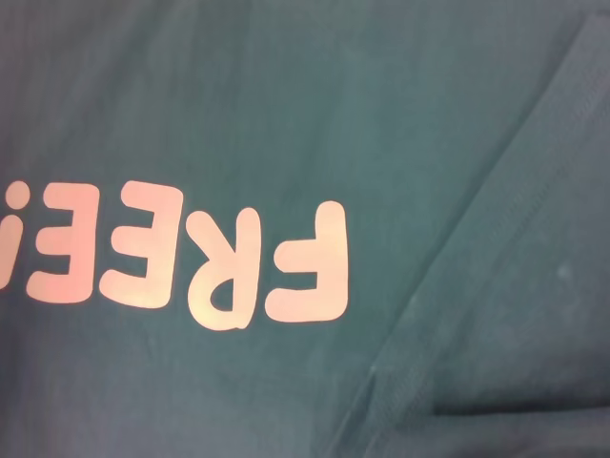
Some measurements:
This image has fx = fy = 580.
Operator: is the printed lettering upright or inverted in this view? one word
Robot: Inverted
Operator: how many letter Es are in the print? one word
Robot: Two
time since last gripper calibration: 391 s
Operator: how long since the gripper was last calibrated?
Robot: The gripper was last calibrated 391 s ago.
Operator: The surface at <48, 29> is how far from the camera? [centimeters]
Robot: 29.3 cm
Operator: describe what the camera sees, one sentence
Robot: A close-up of teal fabric, likely a garment, with pale pinkish-orange bubble lettering printed on it and a folded edge on the right.
